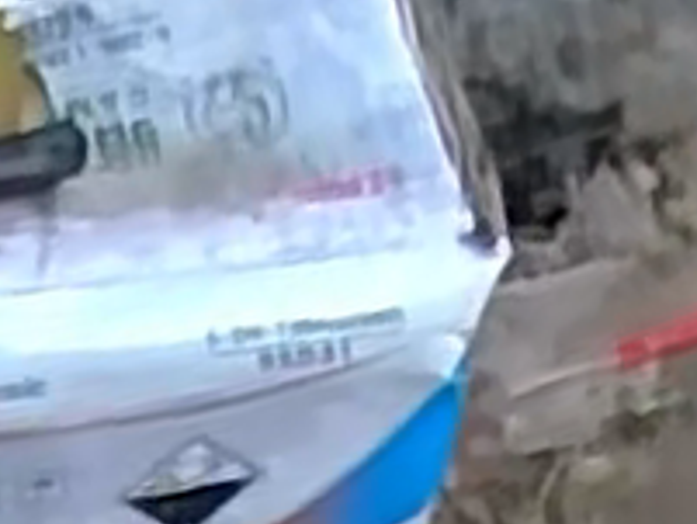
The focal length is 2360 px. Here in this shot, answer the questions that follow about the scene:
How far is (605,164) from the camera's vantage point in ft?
4.107

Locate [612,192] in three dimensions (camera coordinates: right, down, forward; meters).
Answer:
(0.140, -0.037, 1.259)

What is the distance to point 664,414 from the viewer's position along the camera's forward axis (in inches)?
46.48

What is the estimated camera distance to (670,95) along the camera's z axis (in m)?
1.265

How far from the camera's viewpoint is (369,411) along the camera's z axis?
96.8cm

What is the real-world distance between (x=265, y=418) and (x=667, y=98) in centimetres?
40.2

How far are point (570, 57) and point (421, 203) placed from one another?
29.6 cm

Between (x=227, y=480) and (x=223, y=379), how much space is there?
61 millimetres

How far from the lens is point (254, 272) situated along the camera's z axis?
0.923 metres

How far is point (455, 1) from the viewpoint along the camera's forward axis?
118.0cm

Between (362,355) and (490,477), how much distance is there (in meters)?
0.215

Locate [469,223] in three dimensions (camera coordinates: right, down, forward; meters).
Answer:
(0.049, -0.015, 0.948)

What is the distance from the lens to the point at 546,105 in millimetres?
1225

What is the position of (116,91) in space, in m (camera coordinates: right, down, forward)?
(-0.096, -0.070, 0.976)

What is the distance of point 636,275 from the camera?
1243 mm

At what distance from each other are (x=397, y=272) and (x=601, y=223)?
337 millimetres

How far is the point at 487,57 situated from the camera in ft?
3.941

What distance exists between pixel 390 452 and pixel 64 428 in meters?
0.149
